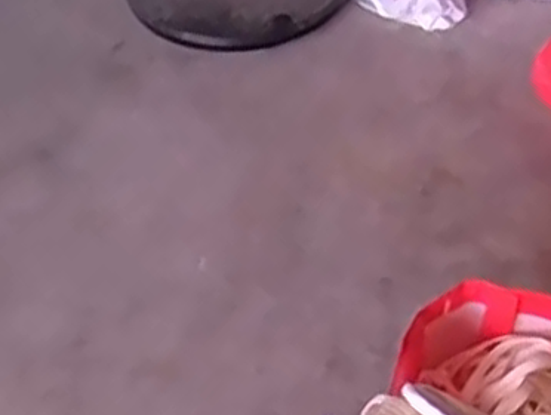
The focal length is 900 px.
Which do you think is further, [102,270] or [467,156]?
[467,156]

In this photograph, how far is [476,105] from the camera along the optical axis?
1.315 meters

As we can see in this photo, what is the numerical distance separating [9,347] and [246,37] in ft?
2.058

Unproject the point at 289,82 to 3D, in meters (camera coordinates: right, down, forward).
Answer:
(0.023, -0.207, 1.482)

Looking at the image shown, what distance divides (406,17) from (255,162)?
17.91 inches

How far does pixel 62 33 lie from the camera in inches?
57.90

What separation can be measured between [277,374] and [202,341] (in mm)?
101

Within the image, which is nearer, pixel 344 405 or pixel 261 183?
pixel 344 405

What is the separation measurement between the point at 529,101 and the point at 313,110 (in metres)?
0.375

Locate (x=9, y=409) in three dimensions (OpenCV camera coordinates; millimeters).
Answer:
(-297, 226, 1042)

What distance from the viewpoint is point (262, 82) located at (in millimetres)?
1485

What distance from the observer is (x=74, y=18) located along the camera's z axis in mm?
1508

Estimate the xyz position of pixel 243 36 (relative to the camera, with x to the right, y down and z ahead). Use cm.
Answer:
(-5.1, -27.7, 145.3)

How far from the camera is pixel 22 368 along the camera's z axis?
1072 millimetres

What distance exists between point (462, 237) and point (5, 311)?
615 millimetres

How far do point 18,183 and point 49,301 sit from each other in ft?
0.650

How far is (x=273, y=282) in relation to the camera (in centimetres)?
117.3

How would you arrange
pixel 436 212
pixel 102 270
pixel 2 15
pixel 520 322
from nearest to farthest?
pixel 520 322, pixel 102 270, pixel 436 212, pixel 2 15

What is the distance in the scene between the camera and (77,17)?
1.509m

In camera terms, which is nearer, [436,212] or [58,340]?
[58,340]

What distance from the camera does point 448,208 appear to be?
4.120 ft

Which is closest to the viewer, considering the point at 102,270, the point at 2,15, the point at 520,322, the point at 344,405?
the point at 520,322

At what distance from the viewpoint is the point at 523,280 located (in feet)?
3.771
